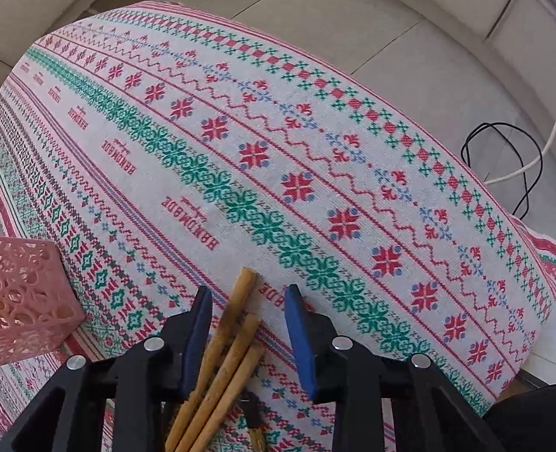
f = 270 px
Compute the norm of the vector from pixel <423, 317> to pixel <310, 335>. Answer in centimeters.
Somewhere around 7.2 centimeters.
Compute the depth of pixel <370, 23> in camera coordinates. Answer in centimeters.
Somewhere near 40.6 centimeters.
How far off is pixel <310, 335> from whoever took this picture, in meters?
About 0.084 meters from the camera.
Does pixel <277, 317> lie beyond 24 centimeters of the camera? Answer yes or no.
No.
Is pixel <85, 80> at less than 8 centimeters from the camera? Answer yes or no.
No.
